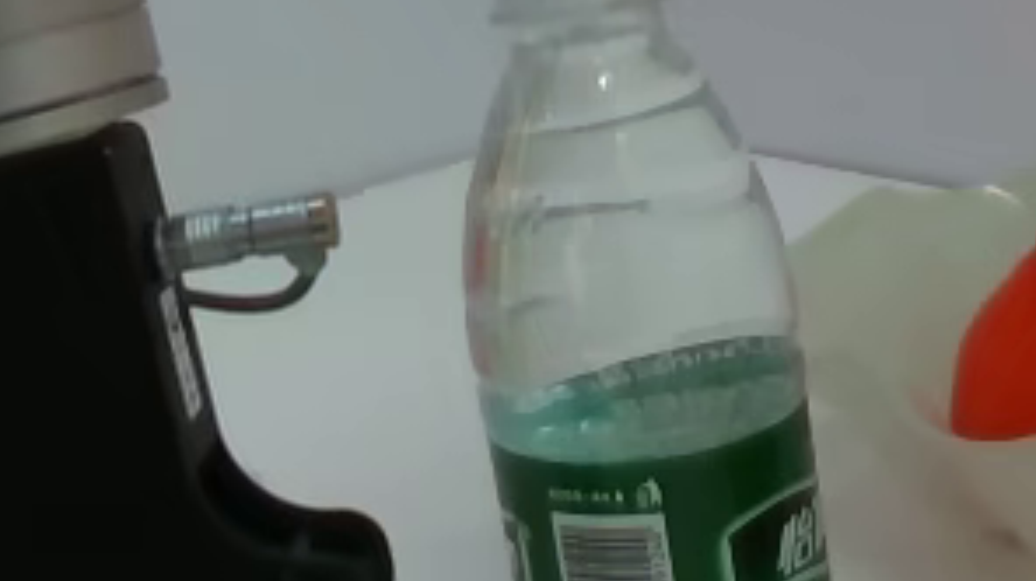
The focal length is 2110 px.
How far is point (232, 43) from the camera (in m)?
0.947
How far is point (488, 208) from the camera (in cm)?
38.4
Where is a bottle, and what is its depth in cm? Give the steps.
Position in the image: (638, 358)
Edge pixels: (484, 402), (798, 350)
Size in the image = √((798 - 484)² + (402 - 350)²) = 318 px
Real size ≈ 5.7 cm
Depth = focal length × real size / size in the image = 2110 × 5.7 / 318 = 37.8 cm
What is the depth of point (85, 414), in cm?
30.5
